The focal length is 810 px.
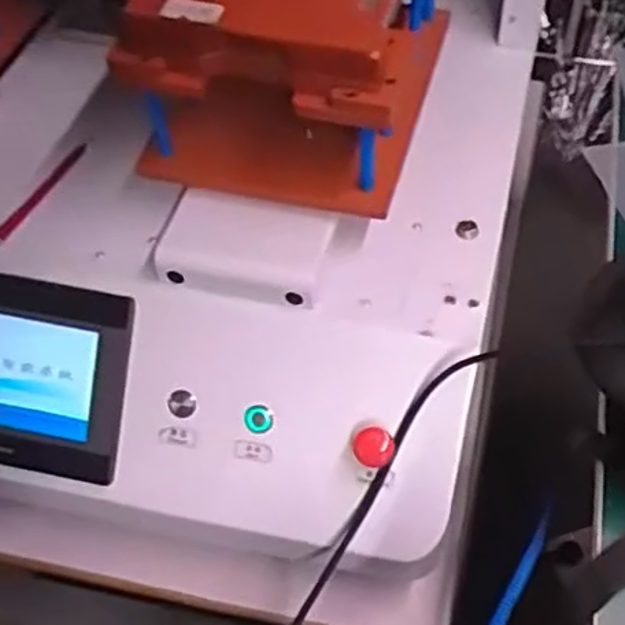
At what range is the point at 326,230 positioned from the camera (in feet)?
2.006

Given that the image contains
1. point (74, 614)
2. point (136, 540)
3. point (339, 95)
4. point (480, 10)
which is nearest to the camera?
point (339, 95)

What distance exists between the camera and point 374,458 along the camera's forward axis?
0.568 metres

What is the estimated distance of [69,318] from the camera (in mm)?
617

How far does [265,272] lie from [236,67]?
13.7 centimetres

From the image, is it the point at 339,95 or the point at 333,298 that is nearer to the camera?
the point at 339,95

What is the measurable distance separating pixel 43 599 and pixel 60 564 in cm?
32.9

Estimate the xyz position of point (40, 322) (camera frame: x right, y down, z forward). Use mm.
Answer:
(-197, 9, 620)

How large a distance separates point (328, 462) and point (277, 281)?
5.38 inches

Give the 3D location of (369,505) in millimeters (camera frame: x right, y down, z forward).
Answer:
(42, 141, 587)

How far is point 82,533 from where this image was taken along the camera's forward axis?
0.670 metres

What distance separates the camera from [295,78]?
0.540m

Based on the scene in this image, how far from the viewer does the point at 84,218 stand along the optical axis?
0.647m

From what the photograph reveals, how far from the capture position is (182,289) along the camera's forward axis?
607 millimetres

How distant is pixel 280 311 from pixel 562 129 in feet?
2.987

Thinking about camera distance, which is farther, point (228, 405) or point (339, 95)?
point (228, 405)

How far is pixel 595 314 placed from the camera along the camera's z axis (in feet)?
1.823

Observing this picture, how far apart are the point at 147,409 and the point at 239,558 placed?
0.143m

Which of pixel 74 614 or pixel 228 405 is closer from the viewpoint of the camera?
pixel 228 405

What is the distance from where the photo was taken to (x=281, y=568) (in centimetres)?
63.9

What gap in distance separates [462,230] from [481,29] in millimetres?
262

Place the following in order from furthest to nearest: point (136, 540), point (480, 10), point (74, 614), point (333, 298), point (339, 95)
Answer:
point (74, 614) → point (480, 10) → point (136, 540) → point (333, 298) → point (339, 95)

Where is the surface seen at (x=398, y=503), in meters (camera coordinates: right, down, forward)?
(0.063, 0.140, 0.583)
